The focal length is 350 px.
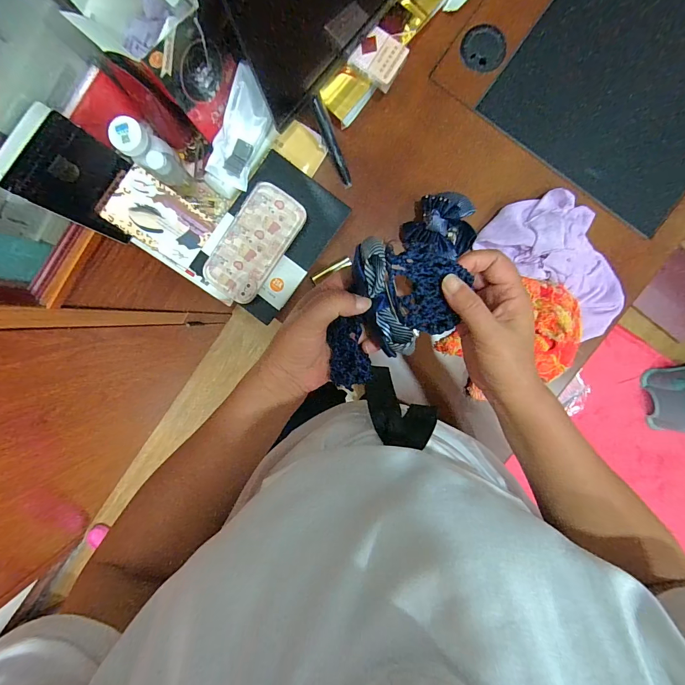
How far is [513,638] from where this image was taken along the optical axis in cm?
15.3

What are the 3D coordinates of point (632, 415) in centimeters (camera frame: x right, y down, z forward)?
(108.2, 27.3, 132.0)

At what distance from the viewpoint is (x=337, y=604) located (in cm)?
17.0

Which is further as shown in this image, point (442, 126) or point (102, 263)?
point (102, 263)

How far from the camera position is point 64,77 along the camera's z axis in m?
0.38

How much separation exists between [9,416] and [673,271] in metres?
1.97

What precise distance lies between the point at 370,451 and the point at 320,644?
130 mm

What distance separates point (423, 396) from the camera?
0.54 meters

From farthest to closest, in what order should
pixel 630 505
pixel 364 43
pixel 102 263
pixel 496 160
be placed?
pixel 102 263 > pixel 496 160 > pixel 364 43 > pixel 630 505

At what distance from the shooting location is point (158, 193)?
0.47 metres

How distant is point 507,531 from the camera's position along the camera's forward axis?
195mm

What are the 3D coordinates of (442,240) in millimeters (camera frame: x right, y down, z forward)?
(136, -139, 481)

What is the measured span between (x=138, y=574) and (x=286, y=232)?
0.41m

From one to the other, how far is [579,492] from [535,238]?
0.32 metres

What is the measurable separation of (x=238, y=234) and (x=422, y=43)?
1.244ft

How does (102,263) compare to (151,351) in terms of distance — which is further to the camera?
(151,351)

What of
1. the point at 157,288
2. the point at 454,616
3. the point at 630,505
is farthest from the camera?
the point at 157,288

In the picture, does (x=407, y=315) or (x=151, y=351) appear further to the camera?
(x=151, y=351)

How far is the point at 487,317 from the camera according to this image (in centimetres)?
28.2

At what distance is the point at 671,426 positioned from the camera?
1.27 meters

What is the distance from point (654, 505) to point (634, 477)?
0.475ft

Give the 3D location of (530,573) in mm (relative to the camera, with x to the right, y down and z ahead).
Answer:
(93, 114, 175)

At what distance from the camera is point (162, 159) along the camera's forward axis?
0.42 m
